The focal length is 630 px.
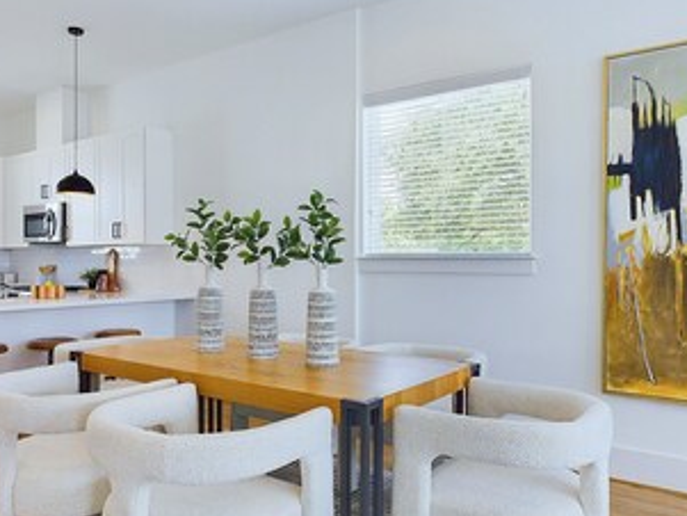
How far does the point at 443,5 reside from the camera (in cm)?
398

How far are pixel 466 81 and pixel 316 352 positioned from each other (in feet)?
7.06

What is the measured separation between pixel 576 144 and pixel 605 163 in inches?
7.7

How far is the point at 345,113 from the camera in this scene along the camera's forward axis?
4406mm

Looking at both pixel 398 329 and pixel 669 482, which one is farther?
pixel 398 329

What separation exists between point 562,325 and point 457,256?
2.37ft

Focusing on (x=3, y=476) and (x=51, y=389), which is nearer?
(x=3, y=476)

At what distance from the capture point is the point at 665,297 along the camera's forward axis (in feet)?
10.7

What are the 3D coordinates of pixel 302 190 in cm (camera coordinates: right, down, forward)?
(-32, -51, 469)

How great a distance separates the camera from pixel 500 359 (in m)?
3.81

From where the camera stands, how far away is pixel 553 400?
2316 millimetres

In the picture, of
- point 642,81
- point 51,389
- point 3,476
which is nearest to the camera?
point 3,476

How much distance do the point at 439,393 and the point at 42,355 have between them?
352 cm

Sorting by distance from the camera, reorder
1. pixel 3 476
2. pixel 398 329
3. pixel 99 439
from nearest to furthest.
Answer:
pixel 99 439, pixel 3 476, pixel 398 329

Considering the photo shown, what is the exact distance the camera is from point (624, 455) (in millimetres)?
3462

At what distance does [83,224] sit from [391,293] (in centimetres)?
325

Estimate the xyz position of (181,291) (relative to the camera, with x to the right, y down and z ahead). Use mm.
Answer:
(-1456, 283, 5540)

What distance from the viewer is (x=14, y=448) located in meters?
2.20

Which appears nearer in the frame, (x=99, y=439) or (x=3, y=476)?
(x=99, y=439)

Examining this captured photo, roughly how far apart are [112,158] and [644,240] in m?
4.34

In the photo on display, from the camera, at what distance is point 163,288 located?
567cm

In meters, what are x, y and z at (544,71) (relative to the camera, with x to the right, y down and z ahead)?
(1.14, -1.07, 3.63)

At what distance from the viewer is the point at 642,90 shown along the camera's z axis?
3.31m
